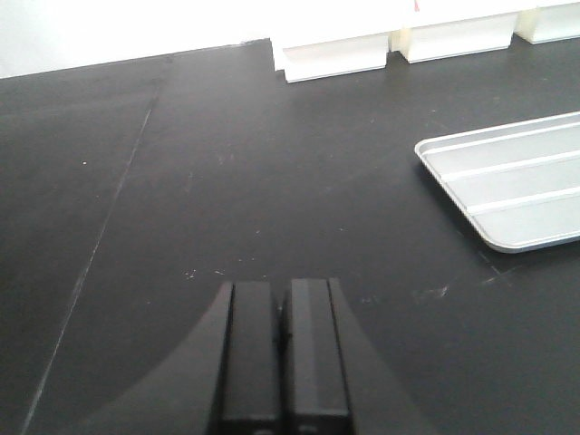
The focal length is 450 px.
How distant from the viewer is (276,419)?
0.237 ft

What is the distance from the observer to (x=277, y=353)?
8.8 centimetres

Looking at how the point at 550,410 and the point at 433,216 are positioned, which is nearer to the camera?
the point at 550,410

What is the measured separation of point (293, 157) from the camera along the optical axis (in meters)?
0.432

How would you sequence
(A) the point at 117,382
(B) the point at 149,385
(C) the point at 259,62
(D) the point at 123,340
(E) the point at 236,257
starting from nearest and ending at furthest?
(B) the point at 149,385 < (A) the point at 117,382 < (D) the point at 123,340 < (E) the point at 236,257 < (C) the point at 259,62

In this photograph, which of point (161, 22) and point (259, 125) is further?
point (161, 22)

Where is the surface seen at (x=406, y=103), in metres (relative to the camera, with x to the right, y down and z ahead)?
(0.135, -0.104, 0.492)

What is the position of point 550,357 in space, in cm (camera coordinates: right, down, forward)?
(14.0, 8.3, 23.7)

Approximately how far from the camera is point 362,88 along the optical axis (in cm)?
53.9

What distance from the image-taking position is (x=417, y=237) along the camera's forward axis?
1.049ft

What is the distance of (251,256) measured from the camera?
32.5 centimetres

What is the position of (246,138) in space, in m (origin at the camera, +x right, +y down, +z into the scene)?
(-0.038, -0.065, 0.475)

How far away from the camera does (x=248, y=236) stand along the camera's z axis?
34.4cm

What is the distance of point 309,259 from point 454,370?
0.379ft

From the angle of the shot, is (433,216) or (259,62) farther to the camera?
(259,62)

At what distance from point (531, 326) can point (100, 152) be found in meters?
0.430

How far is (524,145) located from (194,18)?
1.807 feet

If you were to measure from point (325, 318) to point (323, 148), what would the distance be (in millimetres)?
352

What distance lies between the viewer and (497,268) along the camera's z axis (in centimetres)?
28.8

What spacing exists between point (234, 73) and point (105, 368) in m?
0.467

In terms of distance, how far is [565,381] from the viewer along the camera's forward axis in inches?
8.88

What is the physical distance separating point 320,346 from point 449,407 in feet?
0.564

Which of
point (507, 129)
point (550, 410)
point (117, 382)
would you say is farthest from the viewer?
point (507, 129)
